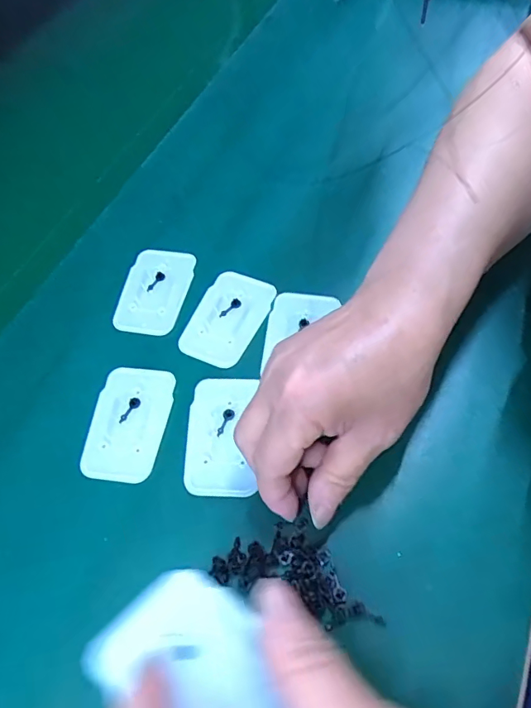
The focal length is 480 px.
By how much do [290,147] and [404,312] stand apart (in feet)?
0.833

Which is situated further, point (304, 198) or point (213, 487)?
point (304, 198)

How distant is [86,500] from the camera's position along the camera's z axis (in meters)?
0.263

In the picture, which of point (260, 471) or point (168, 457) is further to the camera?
point (168, 457)

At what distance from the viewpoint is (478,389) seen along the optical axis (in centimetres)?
28.1

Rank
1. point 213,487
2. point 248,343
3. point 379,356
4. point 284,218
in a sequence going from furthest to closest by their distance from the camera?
1. point 284,218
2. point 248,343
3. point 213,487
4. point 379,356

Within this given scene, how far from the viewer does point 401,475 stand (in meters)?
0.262

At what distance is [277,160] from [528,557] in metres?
0.334

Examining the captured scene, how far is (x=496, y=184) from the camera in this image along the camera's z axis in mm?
250

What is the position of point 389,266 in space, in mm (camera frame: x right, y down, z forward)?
(60, -43, 234)

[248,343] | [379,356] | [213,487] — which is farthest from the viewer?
[248,343]

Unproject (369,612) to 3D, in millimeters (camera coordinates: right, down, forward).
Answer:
(50, 123, 228)

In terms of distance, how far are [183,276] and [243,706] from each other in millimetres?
255

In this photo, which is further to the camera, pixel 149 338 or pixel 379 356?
pixel 149 338

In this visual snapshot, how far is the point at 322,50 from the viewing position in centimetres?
47.6

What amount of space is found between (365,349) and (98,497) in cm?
16.9

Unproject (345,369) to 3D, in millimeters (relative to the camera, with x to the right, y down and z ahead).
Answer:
(34, 6, 202)

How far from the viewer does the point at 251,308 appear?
0.320 metres

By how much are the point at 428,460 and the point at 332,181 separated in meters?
0.229

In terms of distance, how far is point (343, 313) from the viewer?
22.7 cm

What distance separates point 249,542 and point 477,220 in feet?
0.650

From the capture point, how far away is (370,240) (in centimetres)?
34.7

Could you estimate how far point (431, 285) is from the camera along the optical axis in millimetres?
217
